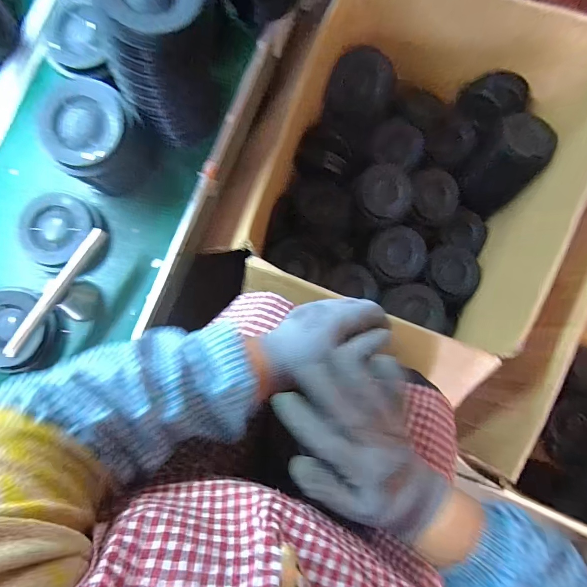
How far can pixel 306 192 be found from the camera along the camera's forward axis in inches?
30.65

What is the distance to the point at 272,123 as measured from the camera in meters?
0.71

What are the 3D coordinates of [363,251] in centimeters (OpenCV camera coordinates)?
(14.7, -8.4, 78.3)

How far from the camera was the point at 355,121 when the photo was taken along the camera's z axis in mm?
770

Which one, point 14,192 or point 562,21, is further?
point 562,21

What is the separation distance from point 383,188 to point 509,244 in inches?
11.24

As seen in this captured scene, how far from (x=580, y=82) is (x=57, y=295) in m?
0.94

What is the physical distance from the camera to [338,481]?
26.8 centimetres

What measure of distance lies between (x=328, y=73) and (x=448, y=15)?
0.25 meters

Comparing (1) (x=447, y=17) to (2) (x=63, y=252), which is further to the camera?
(1) (x=447, y=17)

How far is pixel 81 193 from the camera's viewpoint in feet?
1.79

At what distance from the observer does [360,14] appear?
0.70 meters

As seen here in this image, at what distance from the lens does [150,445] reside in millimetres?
260

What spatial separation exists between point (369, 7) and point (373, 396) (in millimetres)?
742

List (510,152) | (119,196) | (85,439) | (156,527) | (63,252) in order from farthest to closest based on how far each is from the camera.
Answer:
(510,152), (119,196), (63,252), (85,439), (156,527)

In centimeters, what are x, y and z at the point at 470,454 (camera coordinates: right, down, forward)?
(31.1, 29.1, 61.9)

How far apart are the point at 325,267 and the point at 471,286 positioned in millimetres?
324

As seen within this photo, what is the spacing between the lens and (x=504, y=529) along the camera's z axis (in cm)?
26.5

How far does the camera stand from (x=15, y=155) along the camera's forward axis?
54.5 cm

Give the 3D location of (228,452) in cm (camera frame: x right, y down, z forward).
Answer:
(-7.6, 18.4, 37.7)

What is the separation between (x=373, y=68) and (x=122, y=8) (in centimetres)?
51.3

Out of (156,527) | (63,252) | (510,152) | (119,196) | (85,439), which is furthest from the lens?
(510,152)

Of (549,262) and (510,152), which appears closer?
(549,262)
